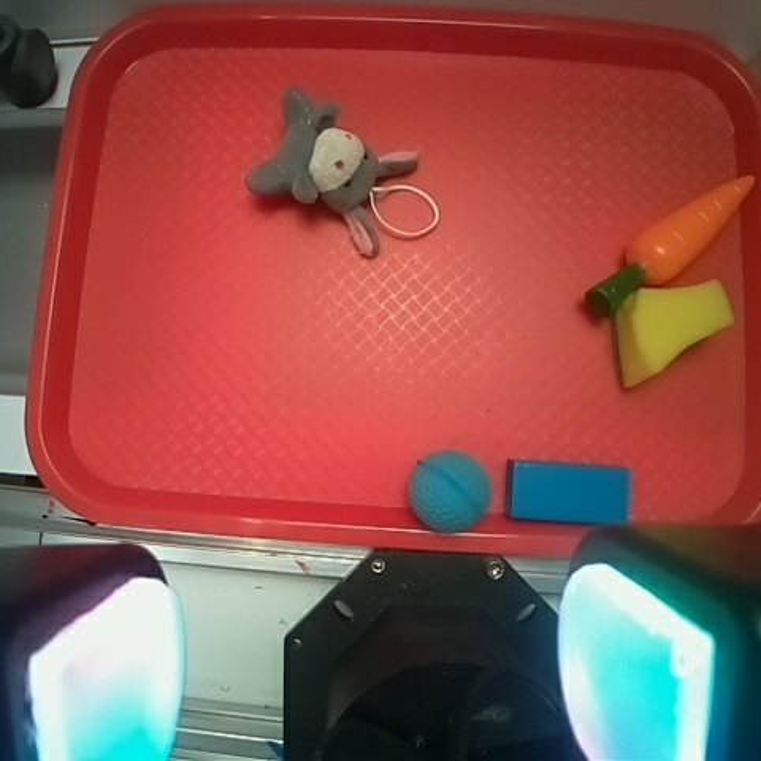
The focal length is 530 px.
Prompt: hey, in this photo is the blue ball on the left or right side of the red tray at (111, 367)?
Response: right

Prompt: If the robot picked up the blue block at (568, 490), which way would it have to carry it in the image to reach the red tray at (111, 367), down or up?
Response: up

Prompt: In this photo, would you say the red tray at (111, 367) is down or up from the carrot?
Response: down

